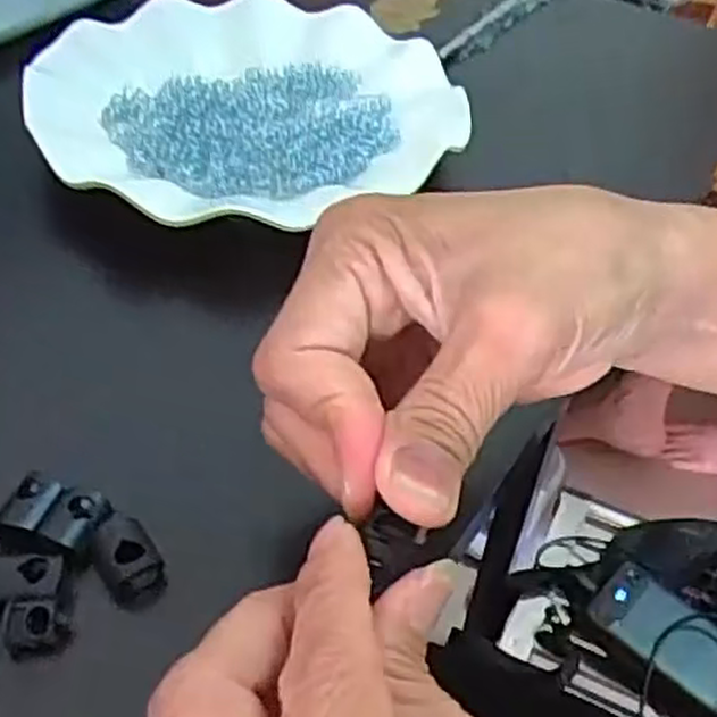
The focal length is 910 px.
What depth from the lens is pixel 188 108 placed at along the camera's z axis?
410mm

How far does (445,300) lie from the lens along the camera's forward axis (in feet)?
0.72

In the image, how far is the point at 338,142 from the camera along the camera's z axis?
392 millimetres

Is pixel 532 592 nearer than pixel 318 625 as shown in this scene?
No

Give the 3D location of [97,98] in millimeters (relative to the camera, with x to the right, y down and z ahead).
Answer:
(-114, -114, 405)

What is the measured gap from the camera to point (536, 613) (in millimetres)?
730

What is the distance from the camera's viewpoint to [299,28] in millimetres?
464

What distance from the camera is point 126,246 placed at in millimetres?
353

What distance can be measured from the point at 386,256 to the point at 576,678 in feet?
1.86

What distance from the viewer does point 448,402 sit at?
8.18 inches

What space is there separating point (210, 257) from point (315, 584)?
0.20 metres

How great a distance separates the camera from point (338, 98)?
1.401ft

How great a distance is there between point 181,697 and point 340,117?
0.987 ft

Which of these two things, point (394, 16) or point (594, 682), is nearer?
point (394, 16)

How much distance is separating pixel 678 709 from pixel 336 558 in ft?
1.91

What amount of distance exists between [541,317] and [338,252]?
0.05 m

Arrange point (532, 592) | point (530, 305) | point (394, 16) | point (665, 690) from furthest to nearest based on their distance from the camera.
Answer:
point (532, 592) > point (665, 690) > point (394, 16) > point (530, 305)

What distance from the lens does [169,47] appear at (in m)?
0.45

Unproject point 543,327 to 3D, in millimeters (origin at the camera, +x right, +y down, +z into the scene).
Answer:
(42, -7, 207)

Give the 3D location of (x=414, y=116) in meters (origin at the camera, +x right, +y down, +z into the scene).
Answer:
(0.025, -0.108, 0.410)

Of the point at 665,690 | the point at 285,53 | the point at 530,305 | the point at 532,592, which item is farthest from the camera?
the point at 532,592

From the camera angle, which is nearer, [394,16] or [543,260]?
[543,260]

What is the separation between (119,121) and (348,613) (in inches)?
11.49
